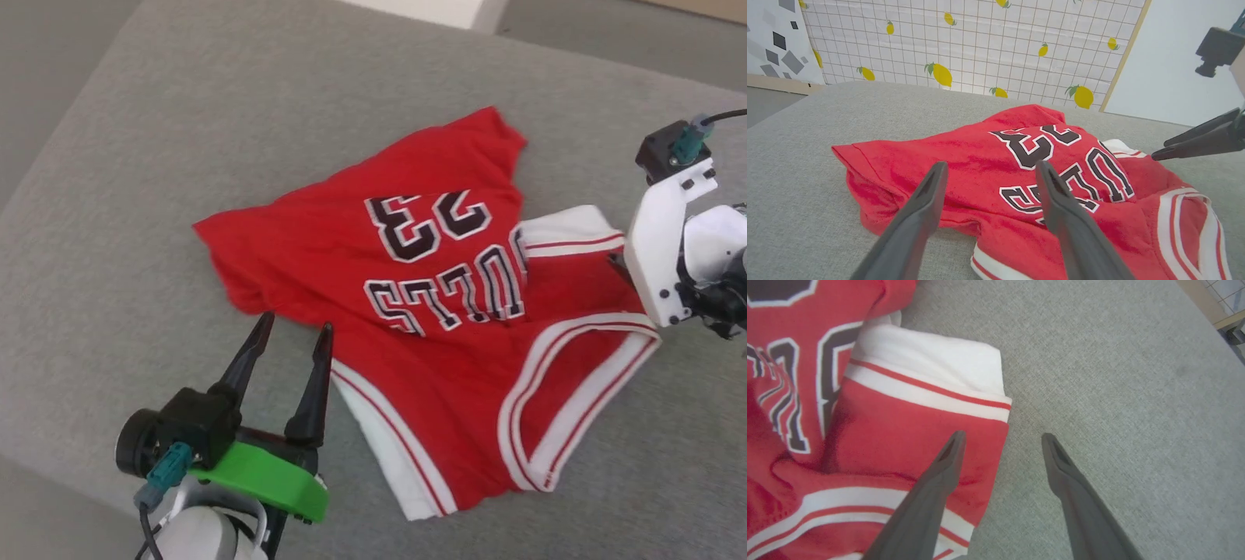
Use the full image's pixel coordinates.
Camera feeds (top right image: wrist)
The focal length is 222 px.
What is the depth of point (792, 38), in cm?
90.5
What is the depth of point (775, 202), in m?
0.197
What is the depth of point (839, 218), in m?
0.191
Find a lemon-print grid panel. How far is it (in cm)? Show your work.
Position in the image: (965, 43)
Edges: (819, 53), (1128, 53)
Size in the image = 1128 - 819 = 309 px
Real size ≈ 122.8 cm
Depth = focal length * real size / size in the image = 222 * 122.8 / 309 = 88.2 cm
